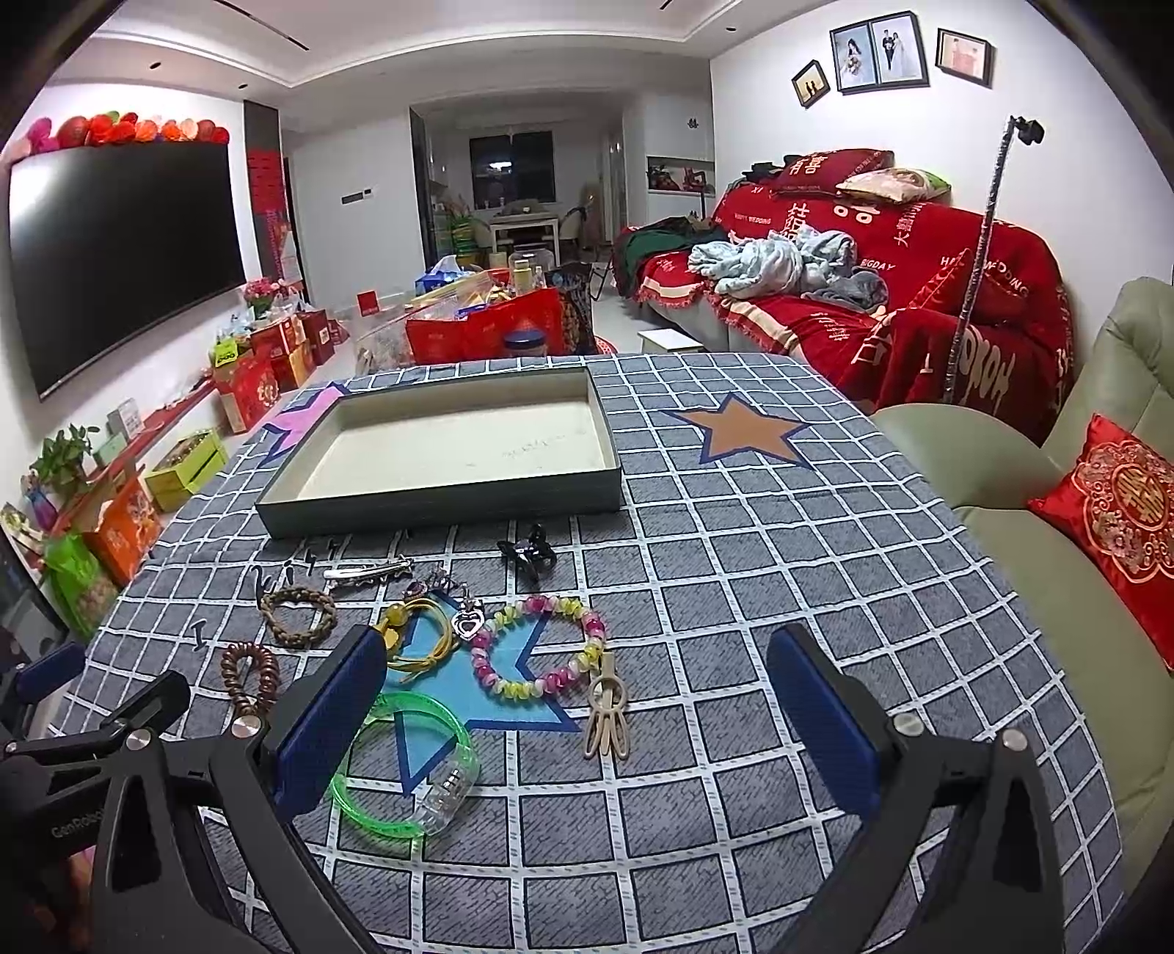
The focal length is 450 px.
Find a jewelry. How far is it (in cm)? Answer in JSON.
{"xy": [511, 614], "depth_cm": 24.5}
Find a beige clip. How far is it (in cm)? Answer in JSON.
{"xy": [605, 730], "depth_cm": 19.1}
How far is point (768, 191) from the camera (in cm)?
196.6
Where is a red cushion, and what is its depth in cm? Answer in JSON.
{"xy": [817, 173], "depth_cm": 145.3}
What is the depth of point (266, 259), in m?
2.52
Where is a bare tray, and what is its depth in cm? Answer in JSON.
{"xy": [478, 448], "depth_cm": 40.2}
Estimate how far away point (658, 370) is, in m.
0.55
